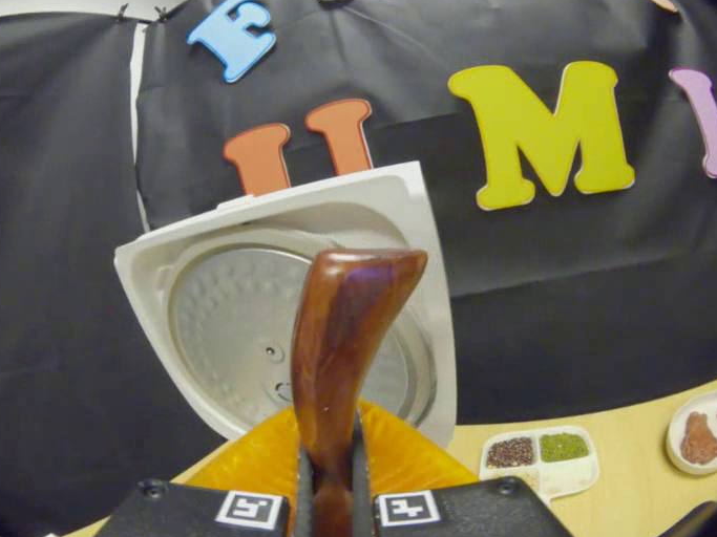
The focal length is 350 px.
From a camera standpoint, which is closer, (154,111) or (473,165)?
(473,165)

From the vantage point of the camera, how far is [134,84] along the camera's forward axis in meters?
0.64

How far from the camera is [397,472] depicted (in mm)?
85

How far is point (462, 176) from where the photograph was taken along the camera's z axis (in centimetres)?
56.2

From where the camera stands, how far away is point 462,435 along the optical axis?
456 millimetres

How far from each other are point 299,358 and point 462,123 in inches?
23.22

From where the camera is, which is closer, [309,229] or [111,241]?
[309,229]

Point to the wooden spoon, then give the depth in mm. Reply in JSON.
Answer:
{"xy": [336, 358], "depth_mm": 86}

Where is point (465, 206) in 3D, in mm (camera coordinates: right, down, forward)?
(193, -125, 574)

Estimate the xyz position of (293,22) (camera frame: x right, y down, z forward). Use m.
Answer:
(-0.125, -0.621, 0.548)

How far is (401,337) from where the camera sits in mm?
156

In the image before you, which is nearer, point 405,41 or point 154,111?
point 405,41

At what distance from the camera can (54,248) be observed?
580 millimetres

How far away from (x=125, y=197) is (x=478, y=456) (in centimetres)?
94.0

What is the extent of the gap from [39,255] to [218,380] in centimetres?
81.4

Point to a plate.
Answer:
(688, 415)

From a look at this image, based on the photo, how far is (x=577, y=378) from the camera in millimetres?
560

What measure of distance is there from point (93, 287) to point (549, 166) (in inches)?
39.24

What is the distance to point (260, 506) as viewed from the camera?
0.194 feet
